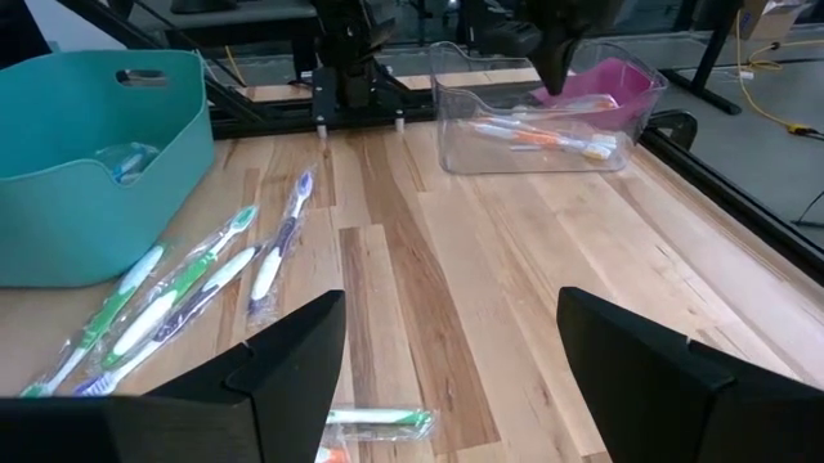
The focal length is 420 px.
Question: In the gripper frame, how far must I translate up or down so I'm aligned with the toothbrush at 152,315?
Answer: Down: 0.12 metres

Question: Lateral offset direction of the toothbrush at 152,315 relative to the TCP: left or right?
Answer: Left

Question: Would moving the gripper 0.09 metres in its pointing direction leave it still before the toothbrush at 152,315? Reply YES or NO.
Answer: YES

